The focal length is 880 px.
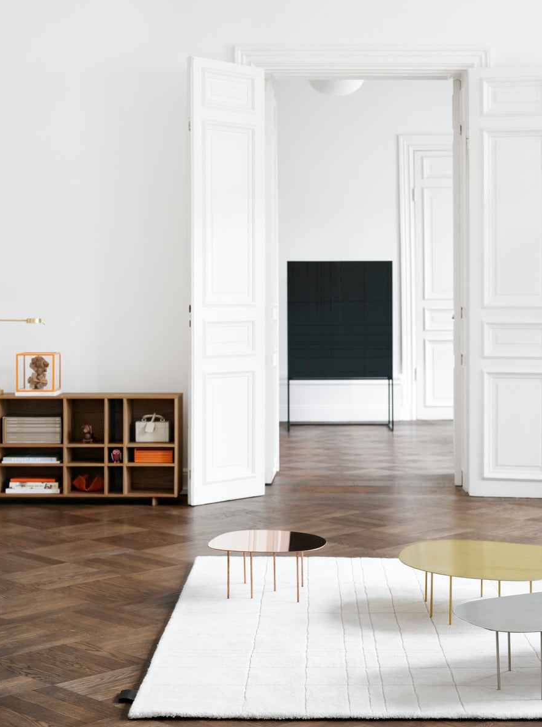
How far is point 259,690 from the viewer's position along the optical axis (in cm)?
257

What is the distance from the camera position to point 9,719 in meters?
2.42

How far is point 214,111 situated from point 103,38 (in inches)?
39.1

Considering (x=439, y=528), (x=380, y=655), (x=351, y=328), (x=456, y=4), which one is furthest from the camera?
(x=351, y=328)

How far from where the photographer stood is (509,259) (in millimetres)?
5556

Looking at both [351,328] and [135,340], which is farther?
[351,328]

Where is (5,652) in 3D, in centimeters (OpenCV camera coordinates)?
(-88, 96, 293)

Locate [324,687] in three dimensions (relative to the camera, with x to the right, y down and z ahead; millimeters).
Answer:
(158, 951, 2582)

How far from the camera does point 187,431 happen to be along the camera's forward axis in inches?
225

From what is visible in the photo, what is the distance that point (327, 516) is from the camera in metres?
4.98

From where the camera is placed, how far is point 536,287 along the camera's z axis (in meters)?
5.53

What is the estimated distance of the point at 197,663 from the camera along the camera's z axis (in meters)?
2.77

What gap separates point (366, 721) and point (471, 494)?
335cm

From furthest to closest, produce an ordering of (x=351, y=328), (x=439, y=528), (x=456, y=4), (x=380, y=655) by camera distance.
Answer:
(x=351, y=328)
(x=456, y=4)
(x=439, y=528)
(x=380, y=655)

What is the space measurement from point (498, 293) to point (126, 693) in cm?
381

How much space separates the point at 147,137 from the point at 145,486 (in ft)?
7.38

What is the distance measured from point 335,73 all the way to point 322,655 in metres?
4.04

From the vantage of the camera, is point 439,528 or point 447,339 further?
point 447,339

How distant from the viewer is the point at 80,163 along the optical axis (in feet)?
18.8

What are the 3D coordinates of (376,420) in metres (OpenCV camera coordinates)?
(1.14, 0.62, 9.55)

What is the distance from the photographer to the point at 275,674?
8.82 ft

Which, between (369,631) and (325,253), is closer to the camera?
(369,631)

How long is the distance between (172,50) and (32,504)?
119 inches
